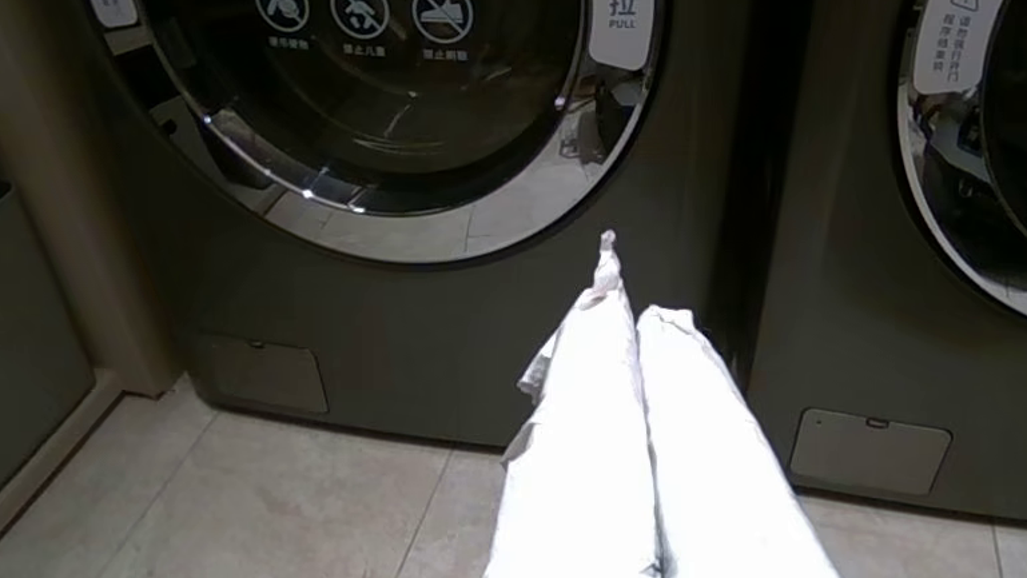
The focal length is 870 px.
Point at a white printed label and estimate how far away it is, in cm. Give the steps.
Position in the image: (964, 0)
Edge pixels: (920, 22), (987, 42)
Size in pixels = sqrt((987 - 920)^2 + (42 - 22)^2) = 70 px
Real size: about 5.5 cm
Depth = focal length * real size / size in pixels = 870 * 5.5 / 70 = 68.4 cm
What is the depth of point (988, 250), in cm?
79.1
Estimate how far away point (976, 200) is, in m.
0.767
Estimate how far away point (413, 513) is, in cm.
106.9
